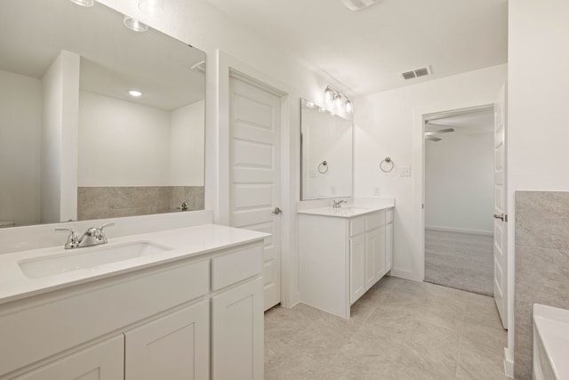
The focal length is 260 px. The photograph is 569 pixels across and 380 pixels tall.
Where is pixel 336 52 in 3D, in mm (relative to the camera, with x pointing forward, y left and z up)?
(2436, -496, 1306)

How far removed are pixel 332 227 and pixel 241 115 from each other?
1.23 m

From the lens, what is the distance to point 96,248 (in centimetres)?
113

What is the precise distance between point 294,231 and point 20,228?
186cm

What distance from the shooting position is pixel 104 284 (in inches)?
32.5

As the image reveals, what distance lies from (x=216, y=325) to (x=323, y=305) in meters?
1.43

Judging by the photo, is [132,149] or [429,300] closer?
[132,149]

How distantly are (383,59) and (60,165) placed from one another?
2.70m

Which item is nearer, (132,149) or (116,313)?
(116,313)

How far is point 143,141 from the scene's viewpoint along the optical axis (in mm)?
1488

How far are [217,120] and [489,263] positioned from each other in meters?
4.12

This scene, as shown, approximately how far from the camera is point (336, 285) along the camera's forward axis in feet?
7.34

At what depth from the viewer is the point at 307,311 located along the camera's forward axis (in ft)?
7.57

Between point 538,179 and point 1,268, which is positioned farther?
point 538,179

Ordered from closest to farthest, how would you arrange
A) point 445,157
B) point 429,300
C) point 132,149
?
point 132,149 < point 429,300 < point 445,157

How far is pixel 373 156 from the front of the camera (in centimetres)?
336

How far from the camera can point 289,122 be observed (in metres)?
2.39

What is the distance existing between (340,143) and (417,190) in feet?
3.55

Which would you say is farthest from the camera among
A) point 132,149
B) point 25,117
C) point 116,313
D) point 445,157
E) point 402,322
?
point 445,157

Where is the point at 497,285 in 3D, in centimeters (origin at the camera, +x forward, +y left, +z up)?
(224, -187, -84)

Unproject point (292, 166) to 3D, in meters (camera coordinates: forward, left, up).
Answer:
(2.42, -0.08, 0.22)

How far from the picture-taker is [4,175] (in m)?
1.06

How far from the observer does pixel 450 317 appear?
87.4 inches
